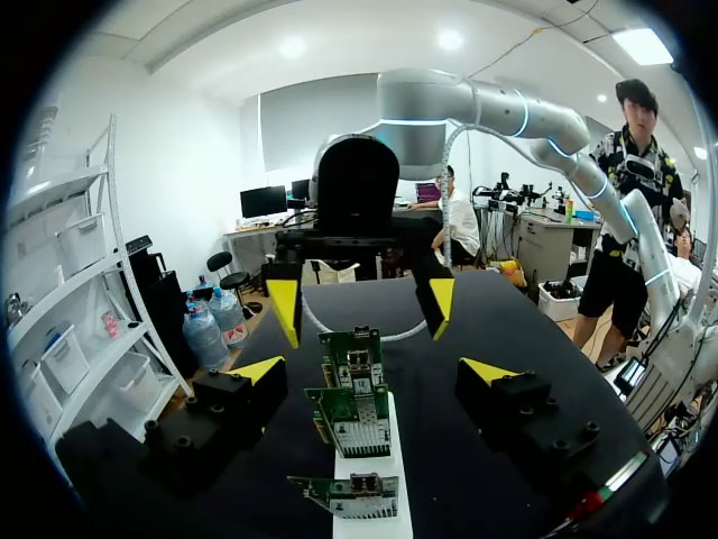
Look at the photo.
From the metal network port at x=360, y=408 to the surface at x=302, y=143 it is 310.6 cm.
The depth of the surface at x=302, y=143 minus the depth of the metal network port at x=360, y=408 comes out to 240.5 cm.
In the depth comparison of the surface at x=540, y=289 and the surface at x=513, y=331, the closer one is the surface at x=513, y=331.
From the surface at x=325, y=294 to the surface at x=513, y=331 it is 48.5 cm.
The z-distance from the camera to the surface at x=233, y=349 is 153.0 cm.
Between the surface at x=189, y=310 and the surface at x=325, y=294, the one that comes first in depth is the surface at x=325, y=294.
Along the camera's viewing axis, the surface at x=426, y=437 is 24.3 cm out.
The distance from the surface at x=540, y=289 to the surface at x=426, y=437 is 187.9 cm.
